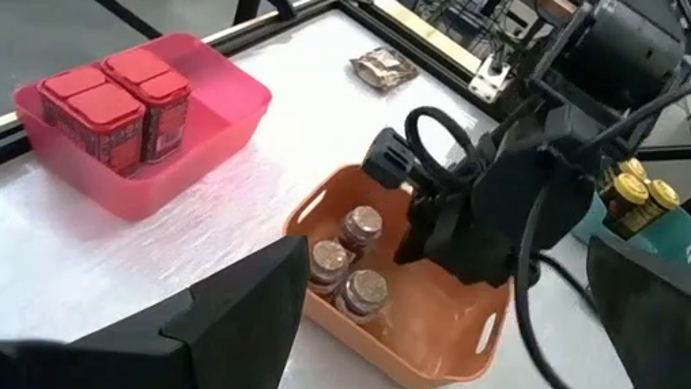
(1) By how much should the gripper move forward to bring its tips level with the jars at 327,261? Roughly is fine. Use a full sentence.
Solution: Along where the gripper points, the separation between its tips and the jars at 327,261 is 22 cm.
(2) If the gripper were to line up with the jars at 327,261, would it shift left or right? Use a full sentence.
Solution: The side of the gripper that the jars at 327,261 is on is the left.
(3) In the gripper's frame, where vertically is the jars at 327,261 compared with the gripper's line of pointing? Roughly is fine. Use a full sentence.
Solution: In the end effector frame, the vertical misalignment between the approach axis and the jars at 327,261 is 13 cm down.
